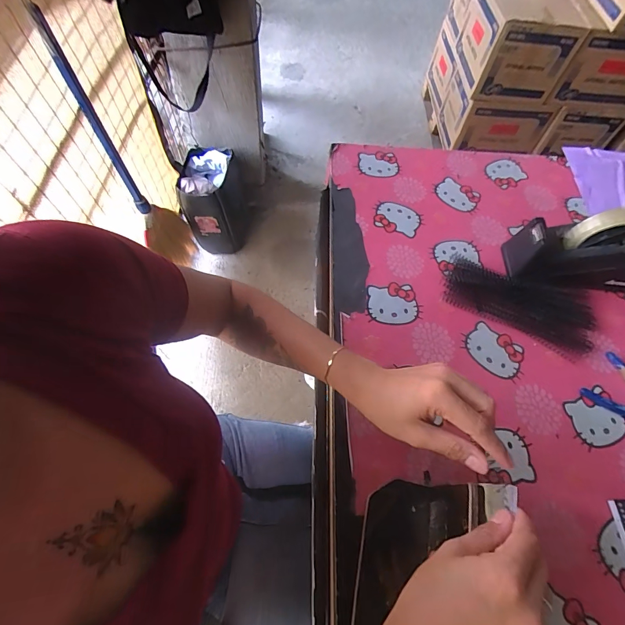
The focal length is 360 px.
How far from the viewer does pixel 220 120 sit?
152.4 cm

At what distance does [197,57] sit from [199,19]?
10.41 inches

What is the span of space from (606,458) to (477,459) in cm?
31.0

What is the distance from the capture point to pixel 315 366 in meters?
0.40

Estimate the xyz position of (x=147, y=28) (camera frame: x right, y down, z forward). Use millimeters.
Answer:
(-468, -807, 1032)

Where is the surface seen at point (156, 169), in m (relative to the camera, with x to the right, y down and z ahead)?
(-0.543, -0.497, 1.264)

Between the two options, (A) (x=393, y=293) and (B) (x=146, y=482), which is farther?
(A) (x=393, y=293)

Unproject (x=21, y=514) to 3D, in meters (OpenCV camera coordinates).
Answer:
(-0.148, 0.103, 0.185)

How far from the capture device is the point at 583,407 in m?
0.51

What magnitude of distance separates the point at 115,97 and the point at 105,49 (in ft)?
0.35

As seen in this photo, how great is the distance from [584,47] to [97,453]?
89.59 inches

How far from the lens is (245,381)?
56.63 inches

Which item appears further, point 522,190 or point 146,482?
point 522,190

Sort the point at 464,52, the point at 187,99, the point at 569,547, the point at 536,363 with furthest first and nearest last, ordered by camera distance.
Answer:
1. the point at 464,52
2. the point at 187,99
3. the point at 536,363
4. the point at 569,547

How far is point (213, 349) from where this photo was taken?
1.51 meters

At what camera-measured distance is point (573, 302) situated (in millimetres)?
582

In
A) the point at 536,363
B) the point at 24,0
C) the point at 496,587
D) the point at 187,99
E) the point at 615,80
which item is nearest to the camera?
the point at 496,587

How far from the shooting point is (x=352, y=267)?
601 mm

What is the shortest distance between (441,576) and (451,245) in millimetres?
513

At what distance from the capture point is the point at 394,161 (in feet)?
2.42

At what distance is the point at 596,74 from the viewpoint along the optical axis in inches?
66.09

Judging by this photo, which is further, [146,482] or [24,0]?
[24,0]

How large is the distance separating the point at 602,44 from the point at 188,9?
1.72 m
